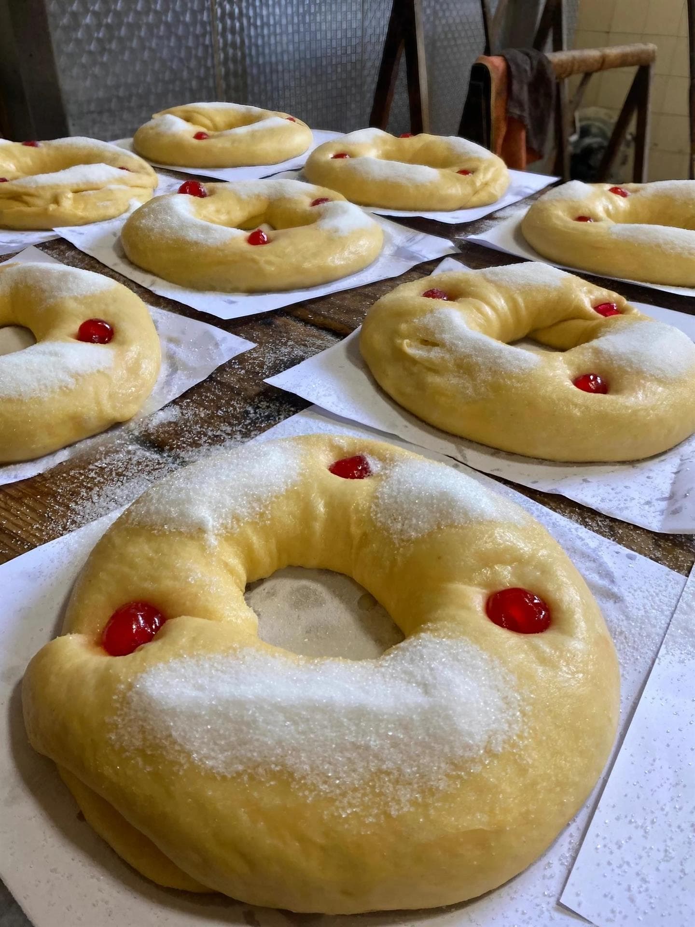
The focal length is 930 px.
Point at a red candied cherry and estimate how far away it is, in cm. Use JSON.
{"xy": [518, 611], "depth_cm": 36.6}
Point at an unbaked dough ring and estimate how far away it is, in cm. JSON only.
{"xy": [329, 727], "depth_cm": 31.8}
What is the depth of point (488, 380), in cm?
49.7
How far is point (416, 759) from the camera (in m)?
0.314
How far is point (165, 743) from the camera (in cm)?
31.5
